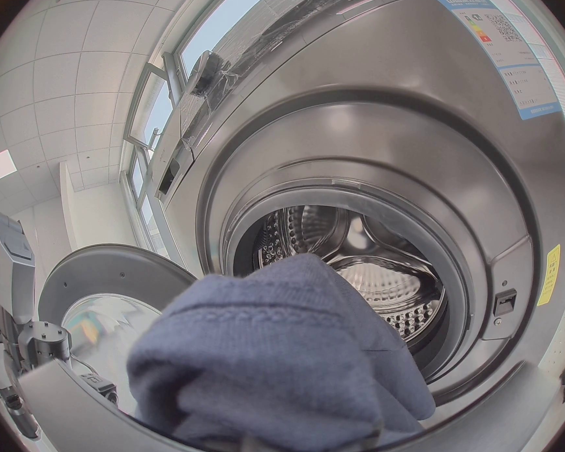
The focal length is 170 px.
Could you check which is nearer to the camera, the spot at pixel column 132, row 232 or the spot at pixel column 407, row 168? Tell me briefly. The spot at pixel column 407, row 168 is nearer.
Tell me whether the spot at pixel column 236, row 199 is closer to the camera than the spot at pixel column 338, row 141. No
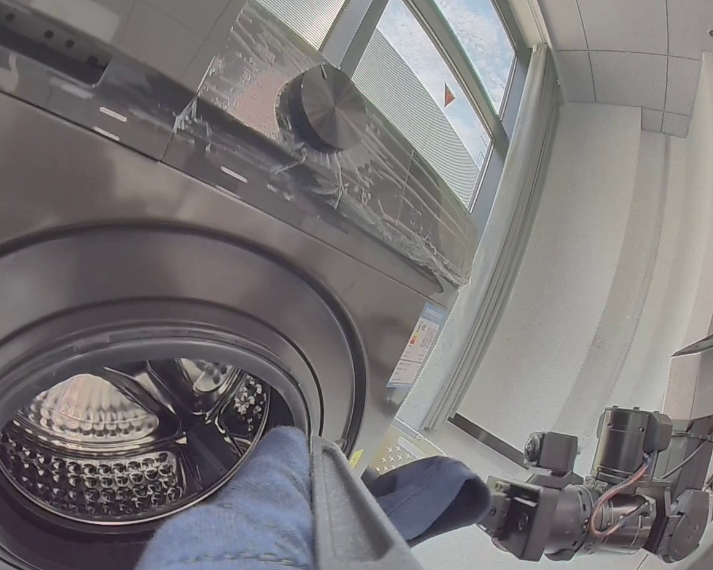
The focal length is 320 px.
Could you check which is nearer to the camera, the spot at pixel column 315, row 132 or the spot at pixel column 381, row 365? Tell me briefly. The spot at pixel column 315, row 132 is nearer.
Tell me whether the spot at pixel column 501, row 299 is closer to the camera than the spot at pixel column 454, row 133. No
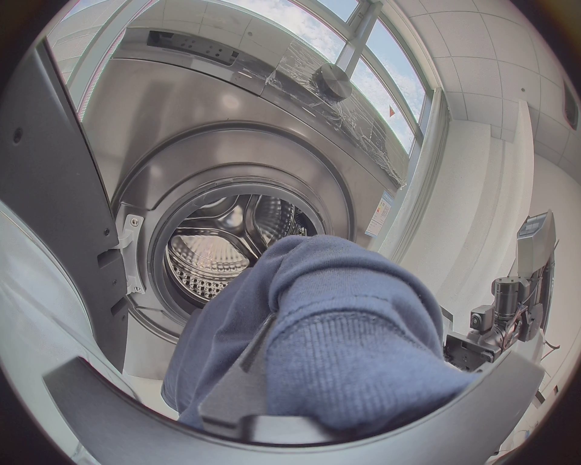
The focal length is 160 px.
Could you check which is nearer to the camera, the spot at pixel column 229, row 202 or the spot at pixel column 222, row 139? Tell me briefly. The spot at pixel column 222, row 139 is nearer.
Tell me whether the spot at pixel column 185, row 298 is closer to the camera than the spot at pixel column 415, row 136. Yes
